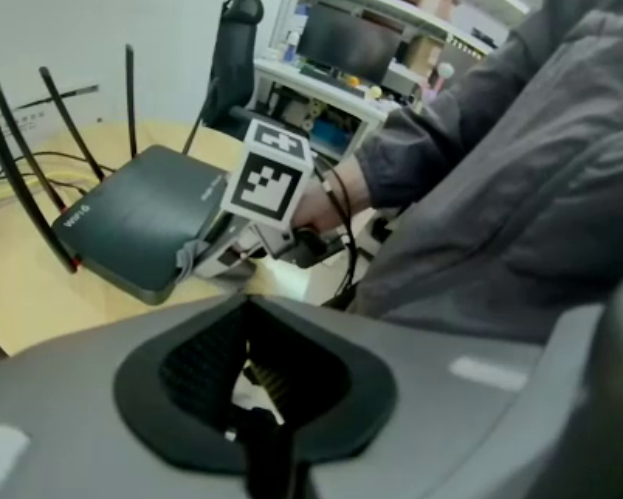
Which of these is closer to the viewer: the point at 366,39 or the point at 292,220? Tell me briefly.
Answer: Closer: the point at 292,220
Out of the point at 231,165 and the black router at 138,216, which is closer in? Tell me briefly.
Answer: Going with the black router at 138,216.
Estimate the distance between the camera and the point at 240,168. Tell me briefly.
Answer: It's about 17.9 cm away.
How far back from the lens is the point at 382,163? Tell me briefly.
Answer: About 22.7 cm from the camera.
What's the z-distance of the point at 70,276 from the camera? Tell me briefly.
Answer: The depth is 19.4 cm.
